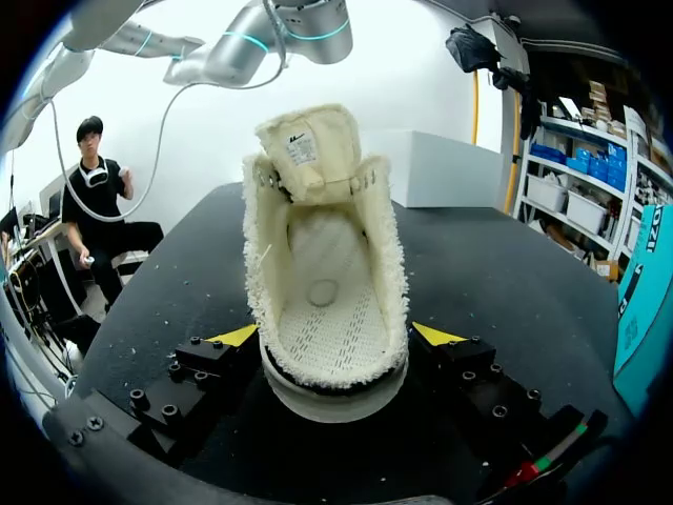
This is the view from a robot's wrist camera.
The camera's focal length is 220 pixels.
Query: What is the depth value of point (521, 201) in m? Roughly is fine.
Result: 1.60m
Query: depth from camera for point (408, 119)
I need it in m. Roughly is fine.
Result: 1.33m
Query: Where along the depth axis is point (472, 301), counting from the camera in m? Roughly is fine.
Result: 0.16m
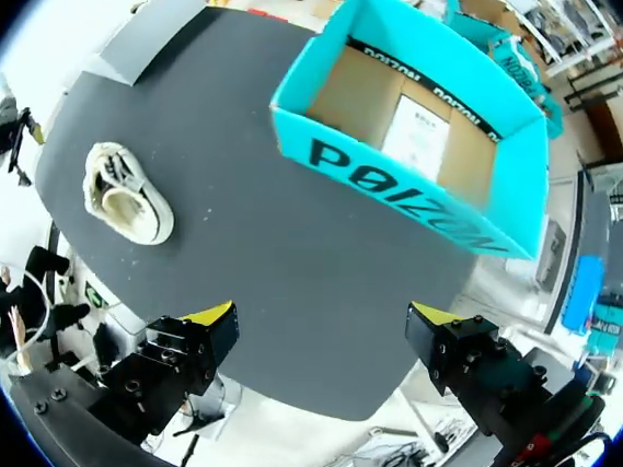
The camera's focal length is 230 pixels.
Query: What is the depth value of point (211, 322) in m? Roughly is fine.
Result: 0.08m
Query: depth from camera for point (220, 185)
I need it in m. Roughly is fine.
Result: 0.34m
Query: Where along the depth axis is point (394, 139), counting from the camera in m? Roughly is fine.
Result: 0.36m
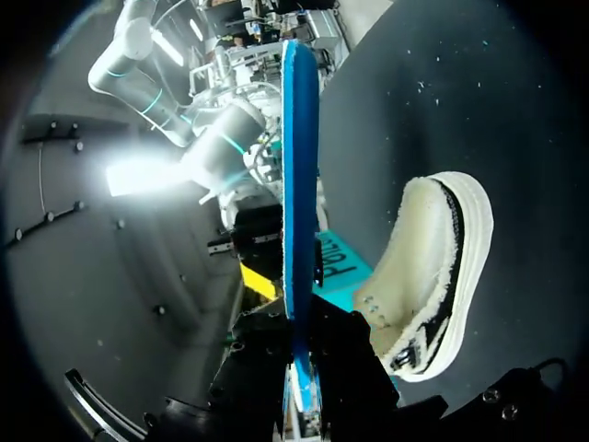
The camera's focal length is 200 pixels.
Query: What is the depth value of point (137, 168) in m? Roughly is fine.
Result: 1.39m
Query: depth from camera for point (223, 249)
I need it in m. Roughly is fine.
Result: 0.20m
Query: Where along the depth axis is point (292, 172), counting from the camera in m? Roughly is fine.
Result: 0.06m
